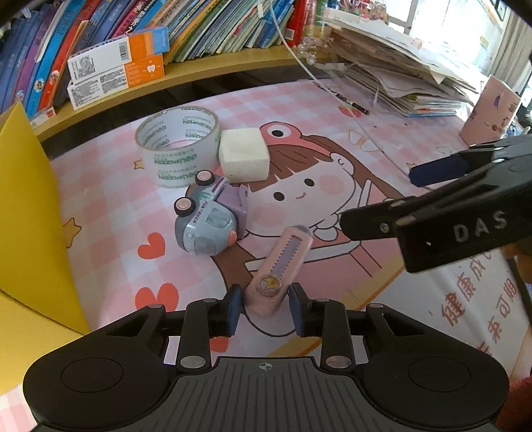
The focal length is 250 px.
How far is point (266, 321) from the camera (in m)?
0.16
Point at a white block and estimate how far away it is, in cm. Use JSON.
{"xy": [244, 154], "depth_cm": 21.4}
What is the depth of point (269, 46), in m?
0.40
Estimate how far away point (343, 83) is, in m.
0.41
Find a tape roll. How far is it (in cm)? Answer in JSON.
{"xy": [177, 149], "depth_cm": 19.0}
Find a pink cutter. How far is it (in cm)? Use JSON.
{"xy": [279, 272], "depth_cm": 15.1}
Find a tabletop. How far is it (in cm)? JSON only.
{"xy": [99, 212], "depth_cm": 19.9}
